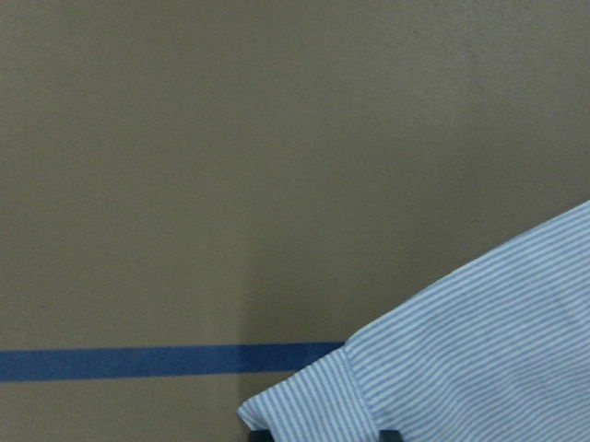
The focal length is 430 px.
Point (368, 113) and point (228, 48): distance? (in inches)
~2.3 inches

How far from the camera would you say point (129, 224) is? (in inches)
~5.8 inches

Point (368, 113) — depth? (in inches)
~6.5 inches

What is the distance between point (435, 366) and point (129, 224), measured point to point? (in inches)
~4.8 inches

